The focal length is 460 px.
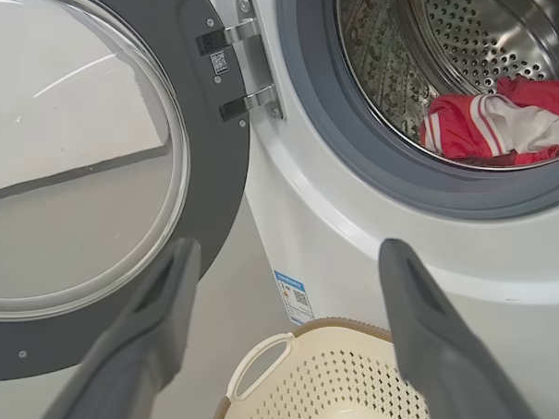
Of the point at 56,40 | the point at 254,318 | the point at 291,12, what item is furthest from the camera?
the point at 254,318

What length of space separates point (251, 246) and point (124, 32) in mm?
639

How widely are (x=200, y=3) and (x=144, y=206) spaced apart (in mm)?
199

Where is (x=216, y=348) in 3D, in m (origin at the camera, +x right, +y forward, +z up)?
(-0.100, 0.736, -0.222)

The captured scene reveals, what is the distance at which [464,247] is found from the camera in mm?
422

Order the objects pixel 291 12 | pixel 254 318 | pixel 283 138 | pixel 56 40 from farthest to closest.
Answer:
1. pixel 254 318
2. pixel 283 138
3. pixel 291 12
4. pixel 56 40

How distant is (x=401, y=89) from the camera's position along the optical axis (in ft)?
1.738

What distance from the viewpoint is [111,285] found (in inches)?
17.21

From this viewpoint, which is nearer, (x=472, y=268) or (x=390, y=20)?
(x=472, y=268)

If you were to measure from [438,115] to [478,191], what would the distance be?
11.6 centimetres

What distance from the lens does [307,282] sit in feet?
2.028

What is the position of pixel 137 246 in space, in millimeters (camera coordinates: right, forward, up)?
(-139, 442, -36)

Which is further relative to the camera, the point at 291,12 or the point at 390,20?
the point at 390,20

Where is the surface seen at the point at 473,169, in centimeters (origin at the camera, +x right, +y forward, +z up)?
(19.2, 44.0, 4.0)

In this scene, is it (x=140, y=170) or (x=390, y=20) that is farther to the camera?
(x=390, y=20)

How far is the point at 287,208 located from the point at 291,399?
0.751ft

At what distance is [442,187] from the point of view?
1.374ft

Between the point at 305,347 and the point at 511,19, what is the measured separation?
1.553ft

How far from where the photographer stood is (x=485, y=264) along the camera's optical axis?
1.352 ft

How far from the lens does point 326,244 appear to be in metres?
0.535

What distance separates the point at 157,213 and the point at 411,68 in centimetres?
36.0

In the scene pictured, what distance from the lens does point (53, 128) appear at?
367mm

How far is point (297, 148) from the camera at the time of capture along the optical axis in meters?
0.502
